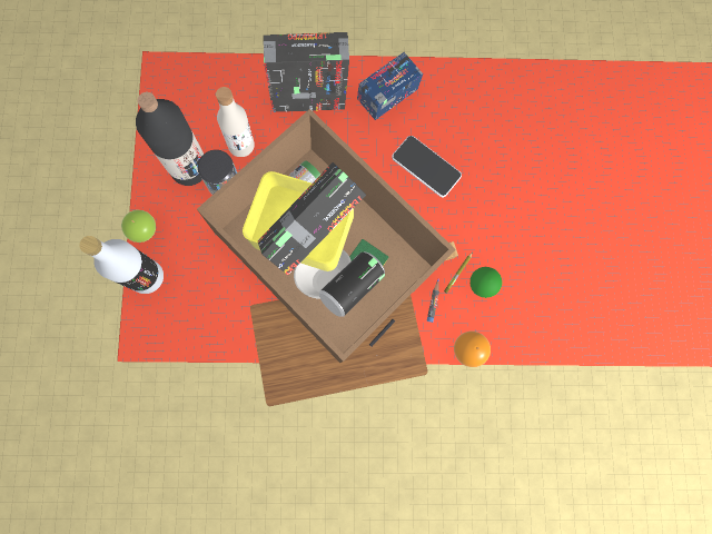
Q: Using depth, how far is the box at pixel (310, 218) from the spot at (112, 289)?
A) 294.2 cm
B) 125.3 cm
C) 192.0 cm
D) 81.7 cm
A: B) 125.3 cm
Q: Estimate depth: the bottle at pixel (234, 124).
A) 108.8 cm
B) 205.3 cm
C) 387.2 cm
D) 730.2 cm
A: A) 108.8 cm
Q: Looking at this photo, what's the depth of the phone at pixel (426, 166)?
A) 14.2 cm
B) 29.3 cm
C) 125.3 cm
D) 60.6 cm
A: C) 125.3 cm
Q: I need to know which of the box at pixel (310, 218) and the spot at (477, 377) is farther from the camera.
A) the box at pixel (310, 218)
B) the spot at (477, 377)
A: B) the spot at (477, 377)
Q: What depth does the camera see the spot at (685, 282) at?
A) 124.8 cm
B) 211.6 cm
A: A) 124.8 cm
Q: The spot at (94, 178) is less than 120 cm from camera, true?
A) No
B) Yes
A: A) No
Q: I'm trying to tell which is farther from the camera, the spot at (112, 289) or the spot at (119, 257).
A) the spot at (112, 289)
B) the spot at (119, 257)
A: A) the spot at (112, 289)
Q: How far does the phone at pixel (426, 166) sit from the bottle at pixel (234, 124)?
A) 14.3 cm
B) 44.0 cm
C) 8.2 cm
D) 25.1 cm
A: B) 44.0 cm
